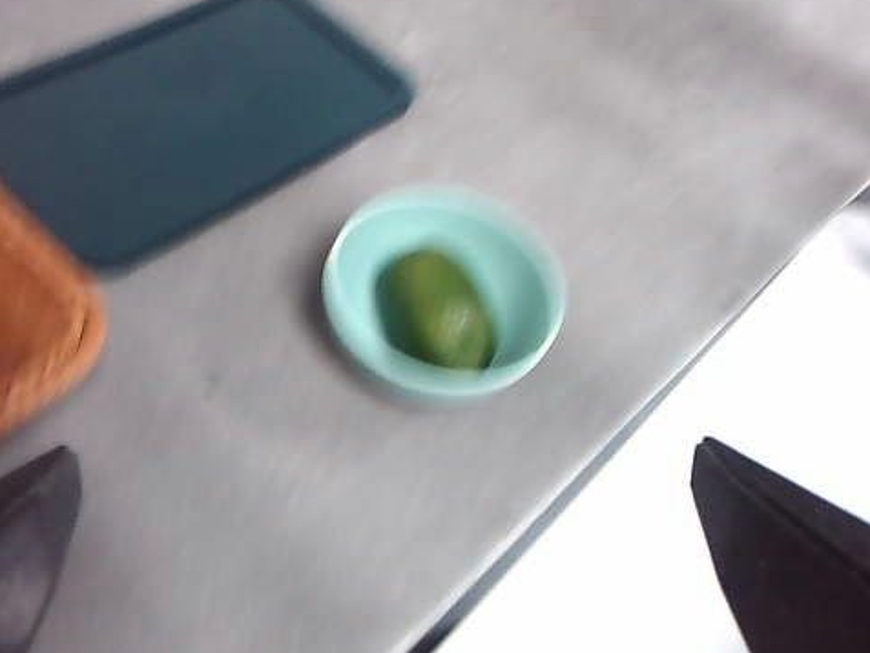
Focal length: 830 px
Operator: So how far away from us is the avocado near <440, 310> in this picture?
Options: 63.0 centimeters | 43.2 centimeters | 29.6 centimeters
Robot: 43.2 centimeters
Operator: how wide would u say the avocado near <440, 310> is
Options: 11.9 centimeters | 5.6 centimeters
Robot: 5.6 centimeters
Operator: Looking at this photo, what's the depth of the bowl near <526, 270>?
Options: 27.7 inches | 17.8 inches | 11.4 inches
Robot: 17.8 inches
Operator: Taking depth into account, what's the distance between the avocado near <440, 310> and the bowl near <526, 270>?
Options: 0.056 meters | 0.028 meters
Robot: 0.056 meters
